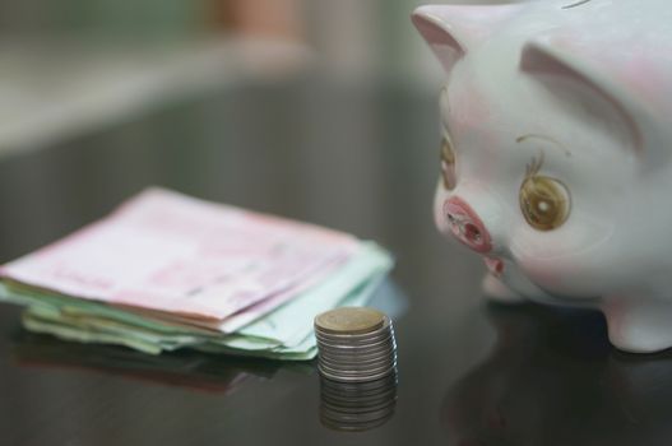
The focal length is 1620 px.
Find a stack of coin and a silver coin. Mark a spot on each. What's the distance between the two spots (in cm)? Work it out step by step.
Stack of coin: at (355, 344), depth ≈ 50.6 cm
Silver coin: at (356, 371), depth ≈ 50.9 cm
Offset in the image plane ≈ 0.9 cm
Depth offset = 50.9 − 50.6 = 0.3 cm
Distance = √(offset in the image plane² + depth offset²) = √(0.9² + 0.3²) = 0.9 cm
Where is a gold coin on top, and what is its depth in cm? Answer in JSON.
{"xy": [350, 320], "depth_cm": 51.2}
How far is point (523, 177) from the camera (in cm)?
49.3
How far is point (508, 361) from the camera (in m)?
0.530
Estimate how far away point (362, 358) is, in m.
0.507
